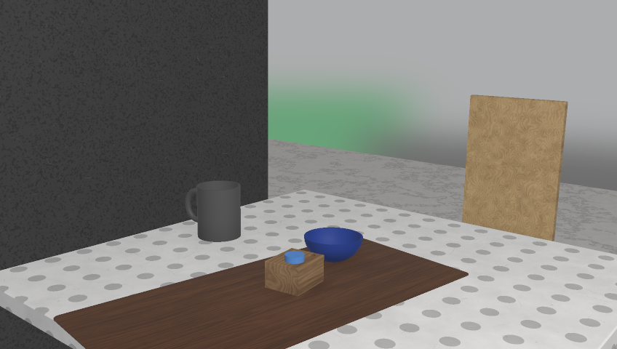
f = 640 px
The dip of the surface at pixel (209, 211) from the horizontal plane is 90 deg.
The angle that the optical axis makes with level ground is 12 deg.
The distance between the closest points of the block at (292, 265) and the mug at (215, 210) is 19.5 cm.
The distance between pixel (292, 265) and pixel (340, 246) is 12.4 cm.
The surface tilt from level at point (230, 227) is 90 deg.
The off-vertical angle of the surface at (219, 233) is 0 deg.
